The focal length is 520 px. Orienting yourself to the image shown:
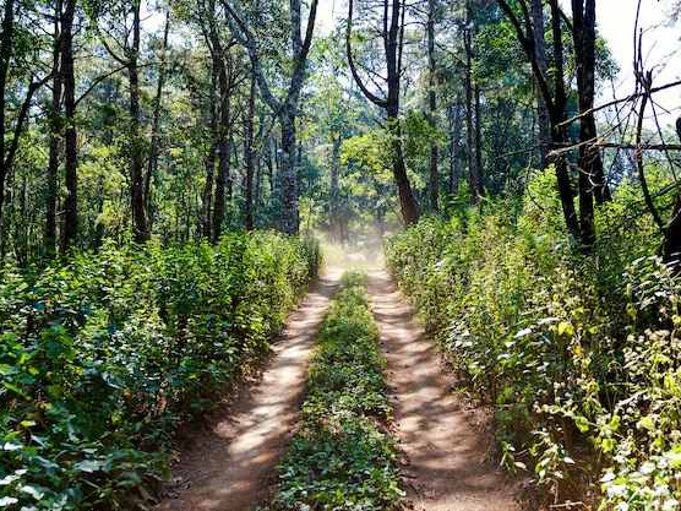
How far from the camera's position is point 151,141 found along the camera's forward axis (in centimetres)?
1891

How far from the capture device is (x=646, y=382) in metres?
3.43

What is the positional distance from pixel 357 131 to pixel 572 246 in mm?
62606

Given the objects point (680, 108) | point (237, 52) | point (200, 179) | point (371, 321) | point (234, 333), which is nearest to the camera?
point (680, 108)

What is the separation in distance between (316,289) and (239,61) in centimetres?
1122

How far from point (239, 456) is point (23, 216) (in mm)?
24690

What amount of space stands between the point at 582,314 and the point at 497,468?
5.61ft

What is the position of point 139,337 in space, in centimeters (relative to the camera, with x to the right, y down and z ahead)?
(-198, 81, 513)

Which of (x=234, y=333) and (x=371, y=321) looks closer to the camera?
(x=234, y=333)

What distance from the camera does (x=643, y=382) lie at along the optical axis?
334cm

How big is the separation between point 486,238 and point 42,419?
6.20m

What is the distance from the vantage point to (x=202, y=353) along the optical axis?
664cm

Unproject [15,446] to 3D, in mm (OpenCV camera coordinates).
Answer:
(-1616, 949, 2596)

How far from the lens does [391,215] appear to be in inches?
1992

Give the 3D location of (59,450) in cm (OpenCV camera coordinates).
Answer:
(-192, 133, 356)

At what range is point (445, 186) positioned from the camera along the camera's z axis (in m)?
40.5

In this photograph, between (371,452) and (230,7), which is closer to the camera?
(371,452)

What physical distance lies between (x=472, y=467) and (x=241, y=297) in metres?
4.84

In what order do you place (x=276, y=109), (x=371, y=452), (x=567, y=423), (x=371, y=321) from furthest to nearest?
1. (x=276, y=109)
2. (x=371, y=321)
3. (x=371, y=452)
4. (x=567, y=423)

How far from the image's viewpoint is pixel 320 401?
21.1 ft

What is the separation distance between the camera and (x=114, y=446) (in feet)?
14.2

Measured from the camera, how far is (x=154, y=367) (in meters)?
5.15

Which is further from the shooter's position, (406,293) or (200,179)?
(200,179)
